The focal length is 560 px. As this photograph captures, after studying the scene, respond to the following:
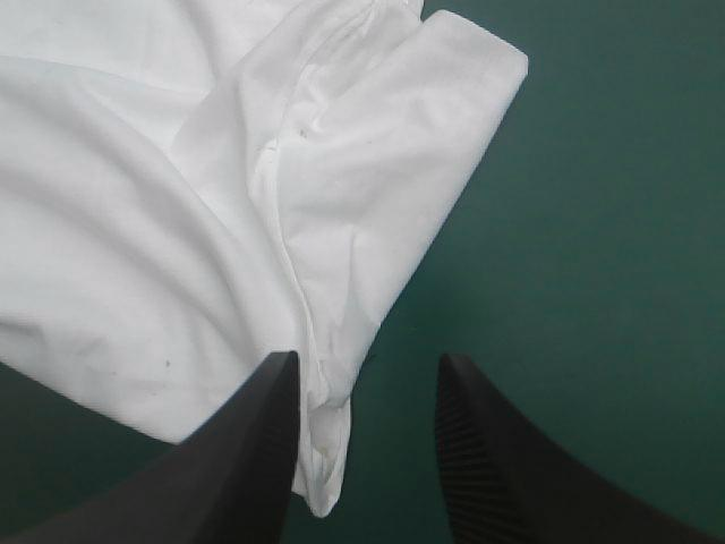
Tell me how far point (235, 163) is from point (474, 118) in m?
0.12

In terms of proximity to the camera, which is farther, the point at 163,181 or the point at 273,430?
the point at 163,181

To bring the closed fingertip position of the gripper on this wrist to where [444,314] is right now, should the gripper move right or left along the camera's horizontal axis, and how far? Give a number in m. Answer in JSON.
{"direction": "right", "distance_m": 0.042}

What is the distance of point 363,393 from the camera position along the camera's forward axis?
294 millimetres

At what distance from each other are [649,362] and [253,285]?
8.07 inches

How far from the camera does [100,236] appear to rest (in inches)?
11.78

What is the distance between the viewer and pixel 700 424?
0.28 metres

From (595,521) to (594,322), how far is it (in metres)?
0.24

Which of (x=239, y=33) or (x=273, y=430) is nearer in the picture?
(x=273, y=430)

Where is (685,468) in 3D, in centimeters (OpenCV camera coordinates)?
(16.3, 11.2, 28.3)

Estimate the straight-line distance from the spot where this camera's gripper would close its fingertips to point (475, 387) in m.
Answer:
0.03

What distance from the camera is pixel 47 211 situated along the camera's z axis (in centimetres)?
30.0

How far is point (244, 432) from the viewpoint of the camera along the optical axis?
0.09 metres

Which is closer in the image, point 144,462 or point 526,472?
point 526,472

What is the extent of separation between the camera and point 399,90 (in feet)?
0.95

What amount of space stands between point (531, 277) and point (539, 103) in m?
0.09

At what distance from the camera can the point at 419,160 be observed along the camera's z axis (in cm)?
28.4

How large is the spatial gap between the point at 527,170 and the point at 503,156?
0.01 meters

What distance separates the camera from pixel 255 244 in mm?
292

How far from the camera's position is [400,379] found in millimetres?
293

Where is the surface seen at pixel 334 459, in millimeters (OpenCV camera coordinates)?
(-14, 110, 290)

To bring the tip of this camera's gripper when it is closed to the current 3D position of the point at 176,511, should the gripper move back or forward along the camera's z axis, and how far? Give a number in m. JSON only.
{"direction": "back", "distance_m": 0.058}

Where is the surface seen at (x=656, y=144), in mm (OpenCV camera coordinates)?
(149, -51, 285)

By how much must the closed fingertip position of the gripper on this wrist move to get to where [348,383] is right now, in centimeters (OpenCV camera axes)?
(-0.8, 3.8, 16.3)

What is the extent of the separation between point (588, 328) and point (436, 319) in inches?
3.02
